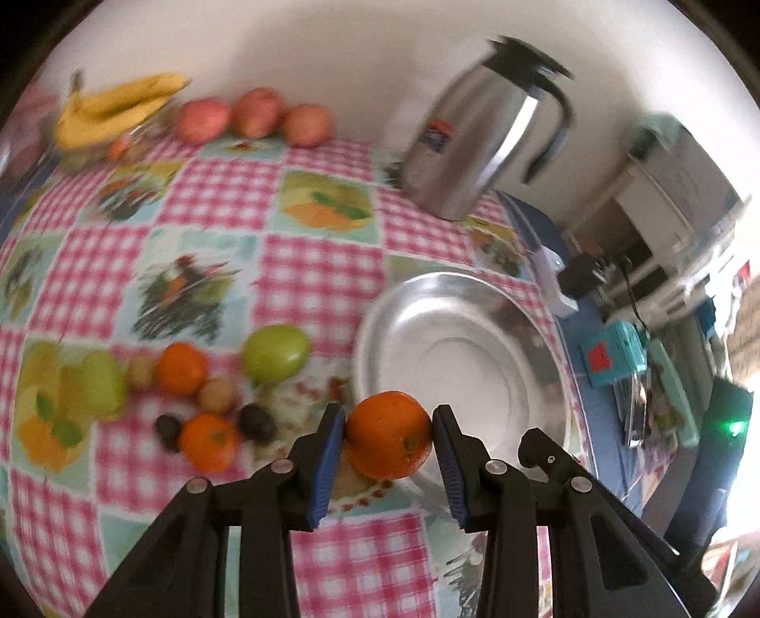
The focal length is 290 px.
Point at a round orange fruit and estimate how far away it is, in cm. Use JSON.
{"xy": [207, 440], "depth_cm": 13.5}
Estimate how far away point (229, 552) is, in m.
0.130
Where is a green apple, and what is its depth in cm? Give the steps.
Location: (275, 352)
Edges: (269, 325), (283, 380)
Span in pixels = sqrt((283 - 269)^2 + (380 - 325)^2) = 57 px
Real span ≈ 3.7 cm
Depth = focal length * real span / span in pixels = 290 * 3.7 / 57 = 18.8 cm
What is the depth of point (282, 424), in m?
0.188
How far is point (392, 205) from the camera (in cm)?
34.0
